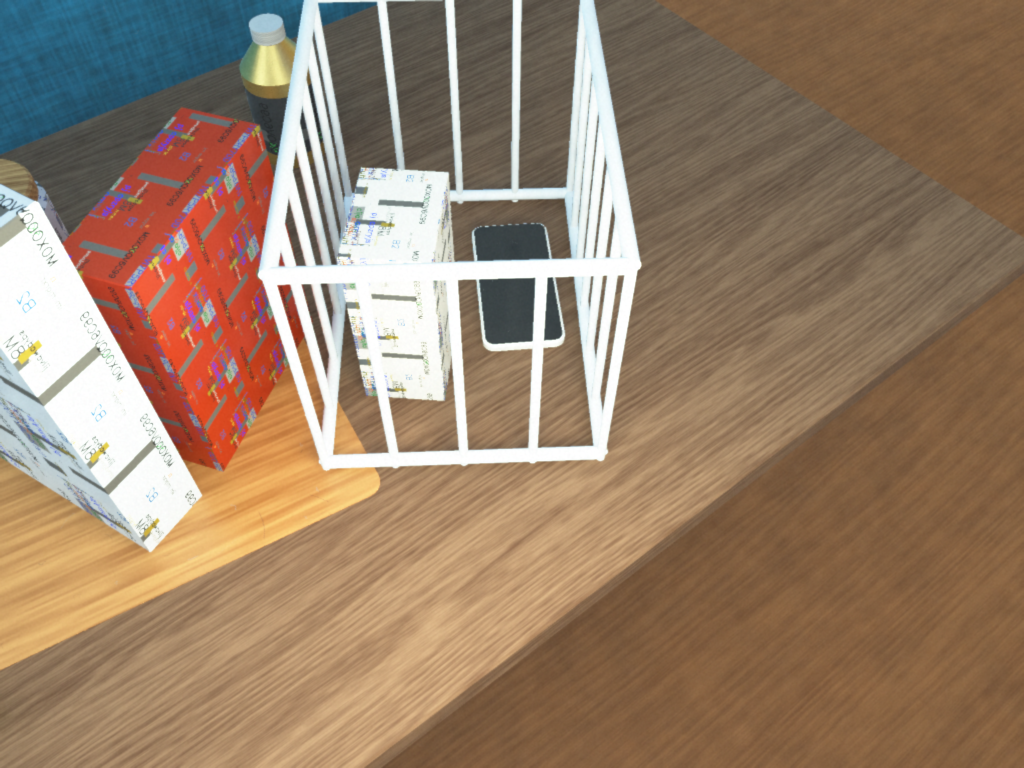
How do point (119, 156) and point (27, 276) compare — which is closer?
point (27, 276)

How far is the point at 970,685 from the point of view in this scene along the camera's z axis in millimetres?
1255

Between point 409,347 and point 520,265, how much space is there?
0.180 meters

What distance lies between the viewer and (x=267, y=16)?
805mm

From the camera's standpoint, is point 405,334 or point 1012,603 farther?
point 1012,603

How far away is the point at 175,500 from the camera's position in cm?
64.3

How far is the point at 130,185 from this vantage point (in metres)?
0.566

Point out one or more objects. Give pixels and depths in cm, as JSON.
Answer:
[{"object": "phone", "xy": [514, 295], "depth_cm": 78.1}]

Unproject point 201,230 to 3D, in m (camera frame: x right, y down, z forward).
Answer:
(-0.198, -0.098, 0.569)

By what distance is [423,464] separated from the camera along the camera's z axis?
0.681 m

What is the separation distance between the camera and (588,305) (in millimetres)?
773

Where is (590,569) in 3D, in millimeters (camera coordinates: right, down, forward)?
(56, 133, 639)

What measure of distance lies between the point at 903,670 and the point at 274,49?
1.144 m

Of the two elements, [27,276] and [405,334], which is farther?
[405,334]

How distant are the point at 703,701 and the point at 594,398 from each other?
71.1cm

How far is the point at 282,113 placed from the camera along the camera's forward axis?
838 mm

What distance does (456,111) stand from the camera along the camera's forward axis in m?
0.776

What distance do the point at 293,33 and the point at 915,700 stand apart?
122.6cm
